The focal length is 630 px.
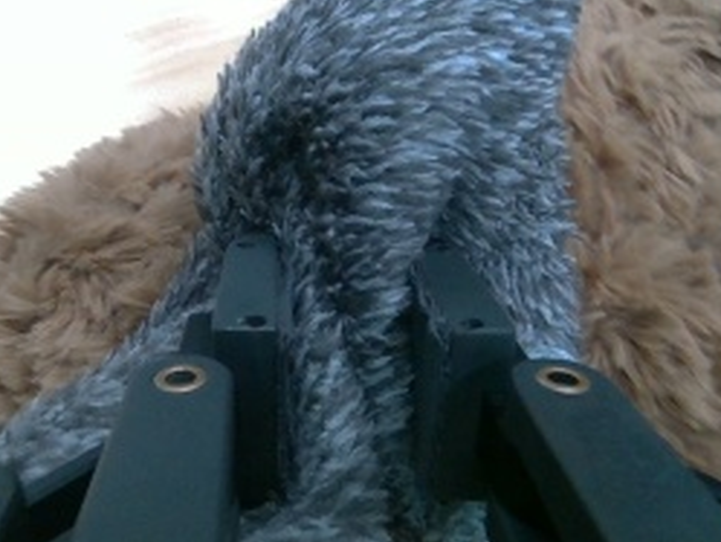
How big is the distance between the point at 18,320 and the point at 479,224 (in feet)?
0.407

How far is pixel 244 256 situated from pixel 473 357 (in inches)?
1.54

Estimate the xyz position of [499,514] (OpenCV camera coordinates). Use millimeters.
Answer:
(17, 30, 78)

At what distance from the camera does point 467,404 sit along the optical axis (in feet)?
0.280

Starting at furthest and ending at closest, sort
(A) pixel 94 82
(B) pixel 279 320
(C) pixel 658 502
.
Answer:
1. (A) pixel 94 82
2. (B) pixel 279 320
3. (C) pixel 658 502

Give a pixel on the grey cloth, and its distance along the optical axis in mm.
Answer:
[380, 134], 103 mm

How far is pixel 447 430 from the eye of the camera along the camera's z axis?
3.38 inches

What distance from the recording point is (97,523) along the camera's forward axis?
0.052 meters

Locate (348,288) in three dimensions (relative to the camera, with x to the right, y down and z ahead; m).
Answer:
(-0.002, 0.003, 0.099)

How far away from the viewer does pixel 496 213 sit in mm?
109

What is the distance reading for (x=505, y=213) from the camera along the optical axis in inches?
4.31

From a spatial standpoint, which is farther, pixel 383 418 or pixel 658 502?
pixel 383 418

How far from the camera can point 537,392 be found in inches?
2.95

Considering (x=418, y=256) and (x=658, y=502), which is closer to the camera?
(x=658, y=502)

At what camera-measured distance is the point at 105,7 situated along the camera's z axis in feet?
1.105

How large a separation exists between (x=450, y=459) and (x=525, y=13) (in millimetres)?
77

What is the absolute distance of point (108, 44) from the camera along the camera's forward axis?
0.317 meters

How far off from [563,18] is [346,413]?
79mm
